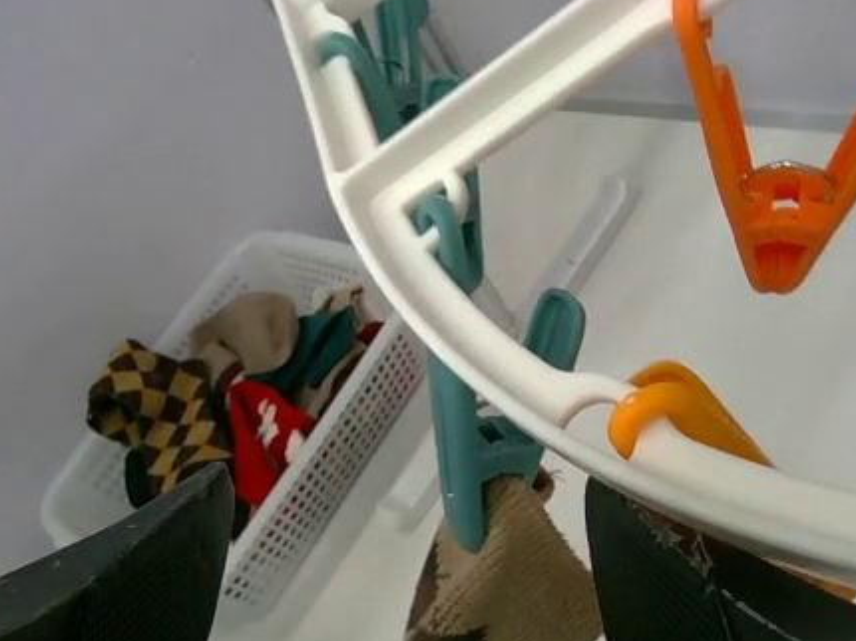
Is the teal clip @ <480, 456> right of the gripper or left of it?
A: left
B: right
B: right
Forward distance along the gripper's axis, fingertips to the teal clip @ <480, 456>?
0.3 inches
